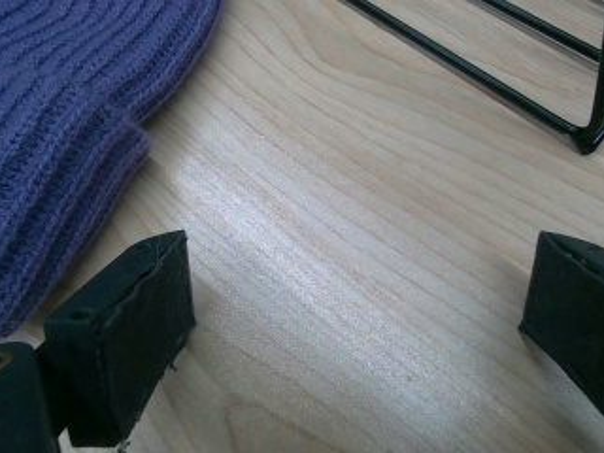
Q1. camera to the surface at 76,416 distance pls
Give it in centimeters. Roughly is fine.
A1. ~6 centimeters

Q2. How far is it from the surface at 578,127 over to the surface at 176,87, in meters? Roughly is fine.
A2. ~0.12 meters

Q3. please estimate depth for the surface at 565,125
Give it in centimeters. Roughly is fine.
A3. ~12 centimeters

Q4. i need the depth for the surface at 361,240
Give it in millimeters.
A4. ~107 millimeters

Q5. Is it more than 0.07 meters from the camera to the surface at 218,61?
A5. yes

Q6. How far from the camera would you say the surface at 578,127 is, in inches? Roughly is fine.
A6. ~5 inches

